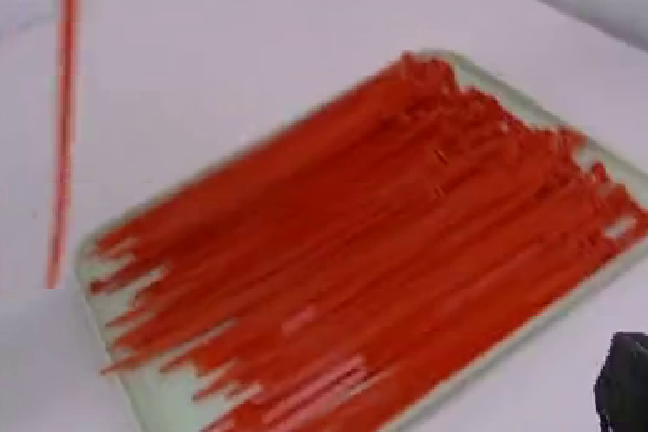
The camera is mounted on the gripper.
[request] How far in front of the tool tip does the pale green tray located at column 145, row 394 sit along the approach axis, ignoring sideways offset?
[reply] about 0.232 metres
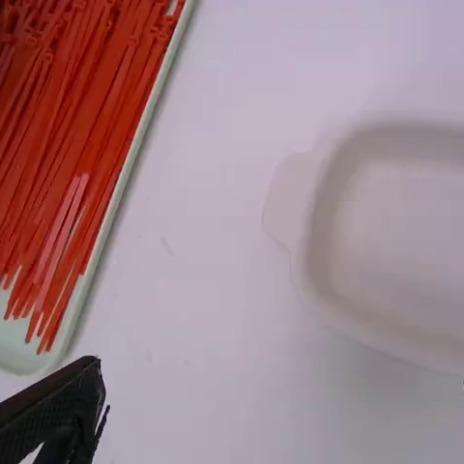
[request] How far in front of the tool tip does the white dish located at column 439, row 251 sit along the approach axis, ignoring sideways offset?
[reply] about 0.147 metres
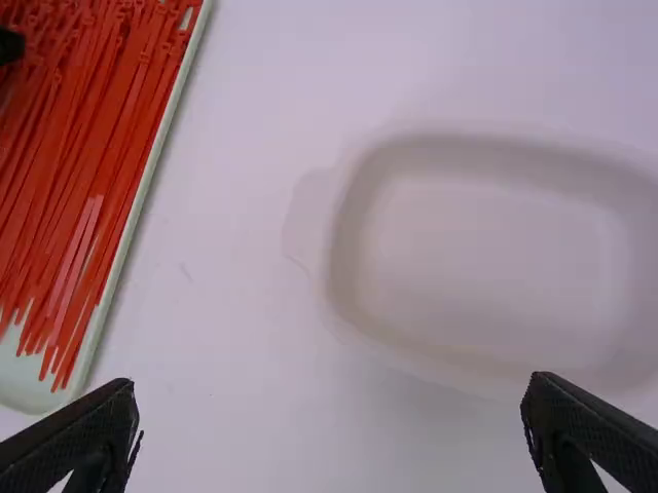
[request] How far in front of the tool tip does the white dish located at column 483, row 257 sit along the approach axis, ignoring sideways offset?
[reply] about 0.156 metres
